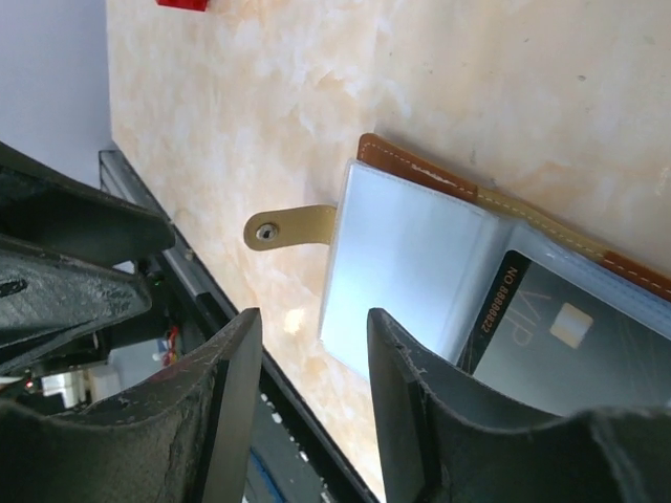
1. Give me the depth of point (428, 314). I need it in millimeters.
165 millimeters
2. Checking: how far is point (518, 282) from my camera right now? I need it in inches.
5.4 inches
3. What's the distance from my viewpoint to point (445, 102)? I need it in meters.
0.162 meters
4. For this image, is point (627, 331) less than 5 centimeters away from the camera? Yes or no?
No
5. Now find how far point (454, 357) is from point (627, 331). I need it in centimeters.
5.9 centimeters
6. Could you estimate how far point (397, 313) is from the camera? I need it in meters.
0.174 meters
